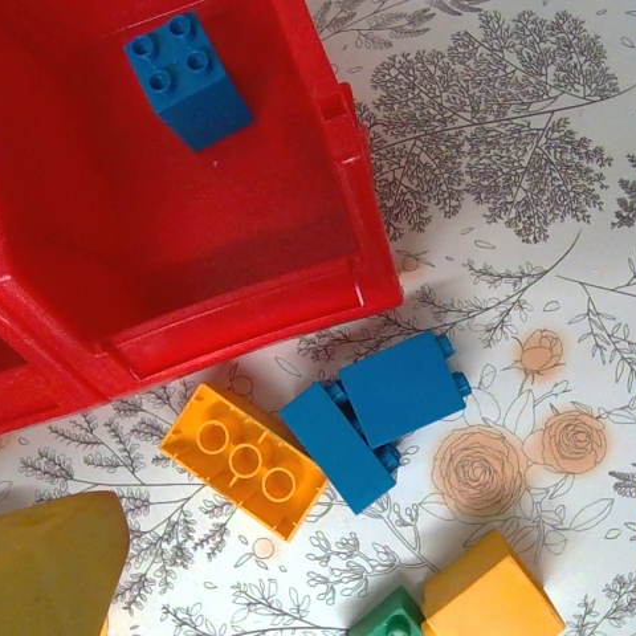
Operator: Which sideways direction, left or right, would not bring the gripper nearer to the flat orange-yellow three-stud brick at pixel [241, 457] as the camera sees it?
Robot: Right.
Operator: To slide the small blue square brick at pixel [186, 80] away from the centre of the photo, which side of it should I push, left or right?
Robot: Right.
